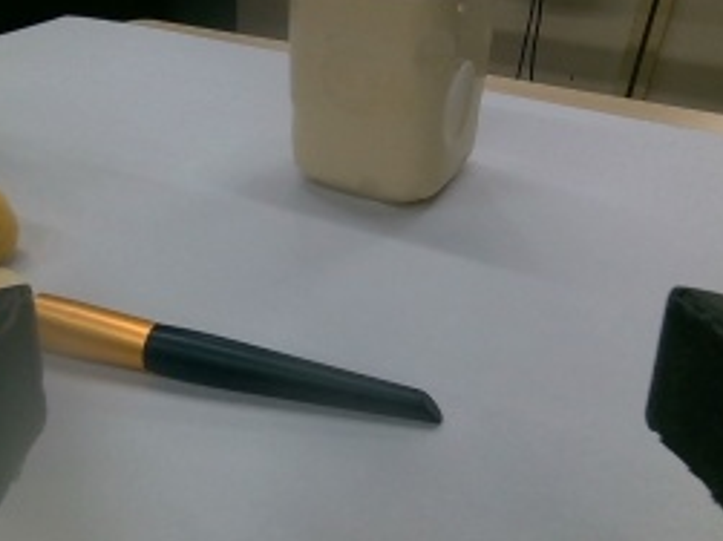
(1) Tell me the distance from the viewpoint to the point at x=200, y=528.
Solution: roughly 16.5 cm
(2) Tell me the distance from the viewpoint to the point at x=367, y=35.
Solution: roughly 26.9 cm
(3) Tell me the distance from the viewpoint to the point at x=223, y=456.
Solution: roughly 18.5 cm
